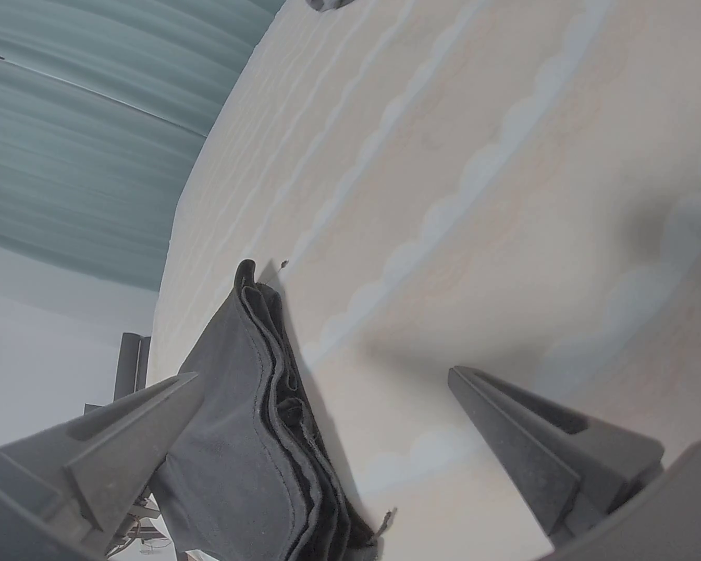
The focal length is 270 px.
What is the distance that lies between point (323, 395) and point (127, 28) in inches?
68.23

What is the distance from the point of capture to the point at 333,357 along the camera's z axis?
0.494ft

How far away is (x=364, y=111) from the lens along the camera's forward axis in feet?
0.570

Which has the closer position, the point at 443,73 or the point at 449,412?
the point at 449,412

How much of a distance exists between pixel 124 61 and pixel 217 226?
1.418m

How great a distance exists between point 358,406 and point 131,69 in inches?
68.87

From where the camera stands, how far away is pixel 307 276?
0.185 m

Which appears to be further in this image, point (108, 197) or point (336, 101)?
point (108, 197)

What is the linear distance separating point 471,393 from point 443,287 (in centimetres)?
4.5

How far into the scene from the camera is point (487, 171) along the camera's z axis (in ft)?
0.341

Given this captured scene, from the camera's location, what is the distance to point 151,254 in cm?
183.7

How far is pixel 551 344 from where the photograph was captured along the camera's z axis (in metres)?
0.078

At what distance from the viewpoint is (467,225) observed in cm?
10.8

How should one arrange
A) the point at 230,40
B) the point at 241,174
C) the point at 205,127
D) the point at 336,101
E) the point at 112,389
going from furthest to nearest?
the point at 112,389 → the point at 205,127 → the point at 230,40 → the point at 241,174 → the point at 336,101

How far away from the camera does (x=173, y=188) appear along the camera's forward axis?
1.493 meters

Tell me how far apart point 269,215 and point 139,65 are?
1537mm

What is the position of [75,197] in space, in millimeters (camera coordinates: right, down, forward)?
(-1869, -501, 1217)

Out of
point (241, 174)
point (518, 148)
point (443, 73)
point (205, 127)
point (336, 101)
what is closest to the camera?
point (518, 148)

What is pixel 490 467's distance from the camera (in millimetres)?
80

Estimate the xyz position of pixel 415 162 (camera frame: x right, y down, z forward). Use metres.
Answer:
(0.036, -0.061, 0.133)

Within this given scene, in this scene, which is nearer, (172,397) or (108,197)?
(172,397)

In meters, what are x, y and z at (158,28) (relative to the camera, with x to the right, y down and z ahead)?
(-0.919, -1.210, 0.755)
